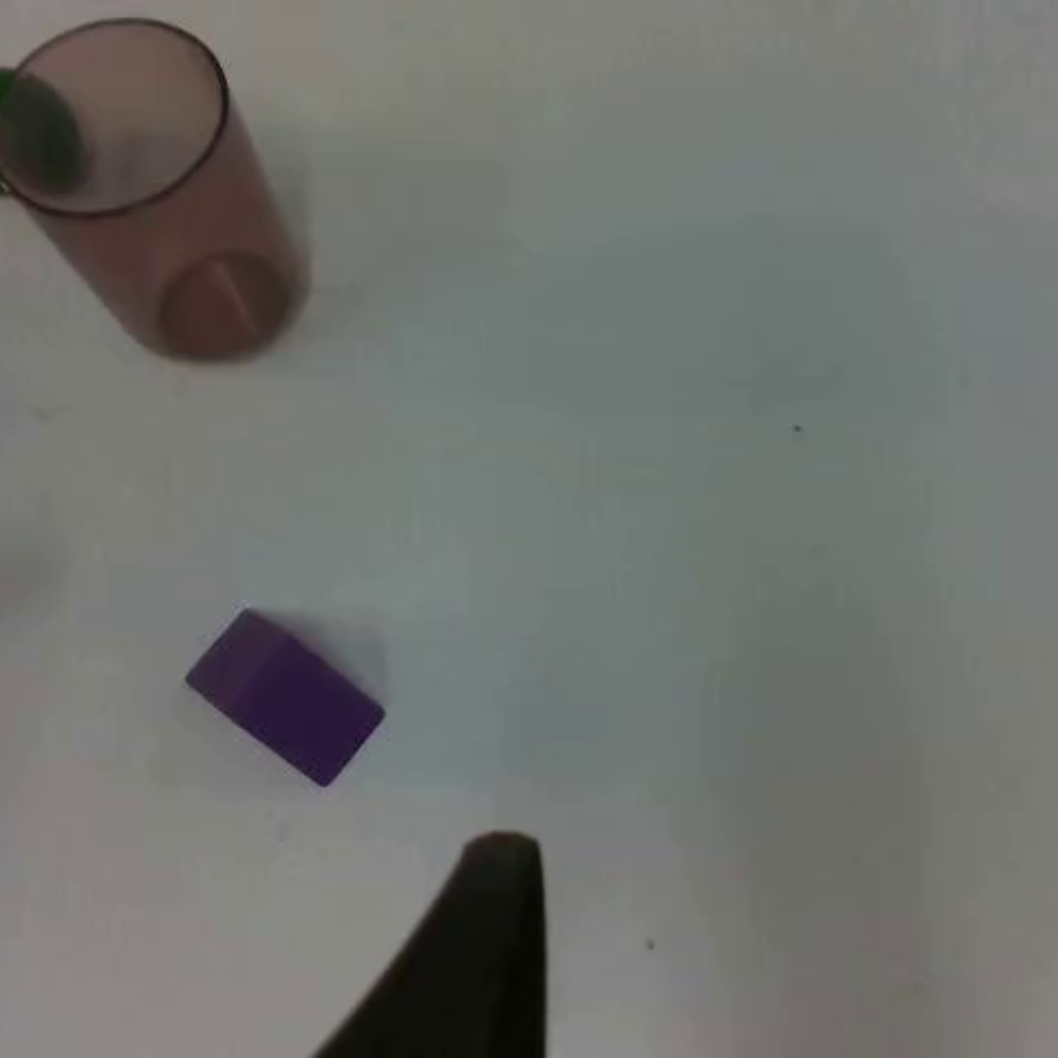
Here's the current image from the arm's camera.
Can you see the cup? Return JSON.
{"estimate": true}
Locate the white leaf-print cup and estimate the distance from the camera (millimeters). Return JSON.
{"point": null, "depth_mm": null}
